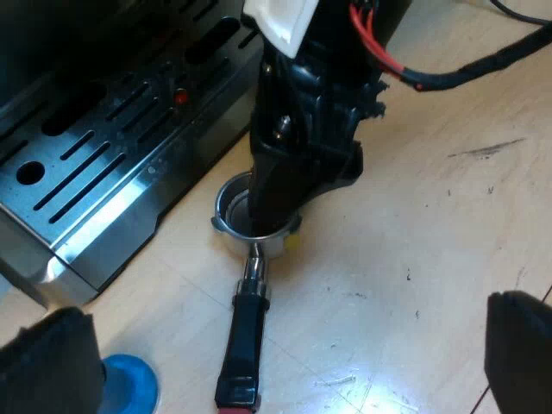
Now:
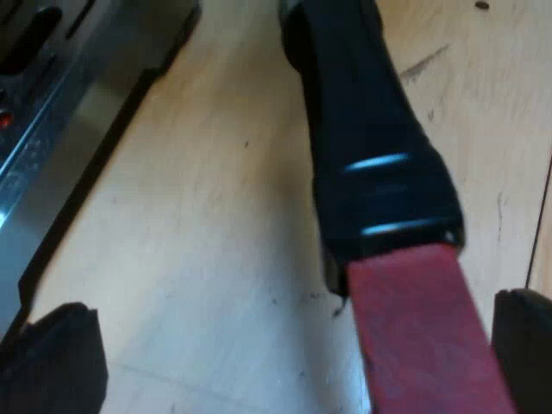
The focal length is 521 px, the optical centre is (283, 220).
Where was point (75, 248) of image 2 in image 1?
[196, 202]
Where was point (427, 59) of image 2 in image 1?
[503, 145]
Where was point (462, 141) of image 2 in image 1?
[508, 218]
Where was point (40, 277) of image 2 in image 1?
[167, 214]
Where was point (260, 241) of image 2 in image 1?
[330, 242]
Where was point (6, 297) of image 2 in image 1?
[147, 223]
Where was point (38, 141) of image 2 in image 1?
[201, 120]
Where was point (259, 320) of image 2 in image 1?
[313, 298]
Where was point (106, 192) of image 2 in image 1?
[229, 168]
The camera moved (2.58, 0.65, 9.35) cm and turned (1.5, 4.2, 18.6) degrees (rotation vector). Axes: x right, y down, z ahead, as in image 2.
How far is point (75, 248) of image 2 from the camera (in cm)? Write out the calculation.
In image 1: (196, 202)
Lens distortion: small
With the camera's turn undone = (196, 202) rotated by (-1.5, -4.2, -18.6) degrees = (158, 251)
Shift in x = 158 - 75 = 83 px
Pixels from centre = 158 - 283 = -125 px
Depth = (focal length · move right - pixels from centre · move ahead) / shift = (521 · 2.58 - (-125) · 9.35) / 83 = (1344.18 - (-1168.75)) / 83 = 2512.93 / 83 = 30.3 cm
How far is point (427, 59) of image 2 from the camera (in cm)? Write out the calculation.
In image 1: (503, 145)
Lens distortion: small
With the camera's turn undone = (503, 145) rotated by (-1.5, -4.2, -18.6) degrees = (427, 102)
Shift in y = 102 - 59 = 43 px
Pixels from centre = 102 - 220 = -118 px
Depth = (focal length · move down - pixels from centre · move ahead) / shift = (521 · 0.65 - (-118) · 9.35) / 43 = (338.65 - (-1103.3)) / 43 = 1441.95 / 43 = 33.5 cm
